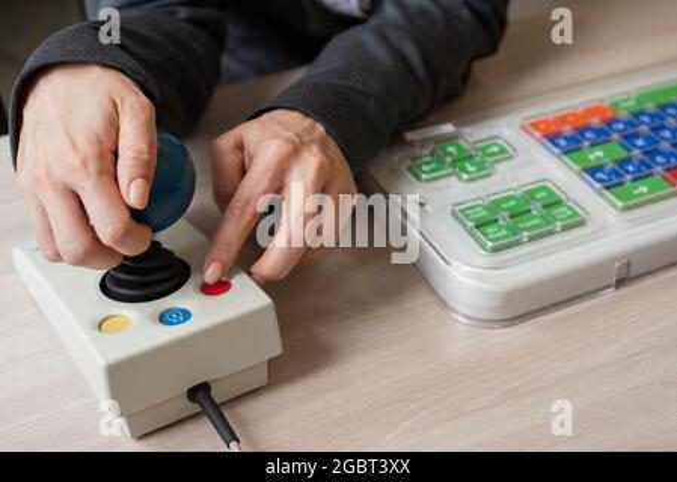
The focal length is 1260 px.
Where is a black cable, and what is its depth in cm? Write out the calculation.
Position in the image: (214, 414)
Edge pixels: (195, 386), (238, 451)
Apparent size = √((238 - 195)² + (451 - 386)²) = 78 px
True size ≈ 4.0 cm
Depth = focal length × true size / apparent size = 1260 × 4.0 / 78 = 64.6 cm
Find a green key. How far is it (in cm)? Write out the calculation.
Position in the image: (640, 193)
Edge pixels: (609, 199), (671, 187)
Apparent size = √((671 - 609)² + (199 - 187)²) = 63 px
True size ≈ 3.8 cm
Depth = focal length × true size / apparent size = 1260 × 3.8 / 63 = 76.0 cm
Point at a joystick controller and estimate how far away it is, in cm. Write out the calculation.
Position in the image: (157, 216)
Edge pixels: (137, 302), (181, 143)
Apparent size = √((181 - 137)² + (302 - 143)²) = 165 px
True size ≈ 8.7 cm
Depth = focal length × true size / apparent size = 1260 × 8.7 / 165 = 66.4 cm
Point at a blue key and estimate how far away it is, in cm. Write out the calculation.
Position in the image: (605, 175)
Edge pixels: (585, 173), (623, 178)
Apparent size = √((623 - 585)² + (178 - 173)²) = 38 px
True size ≈ 2.4 cm
Depth = focal length × true size / apparent size = 1260 × 2.4 / 38 = 79.6 cm
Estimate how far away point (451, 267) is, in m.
0.725
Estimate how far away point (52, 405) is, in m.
0.670
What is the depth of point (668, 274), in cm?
75.7
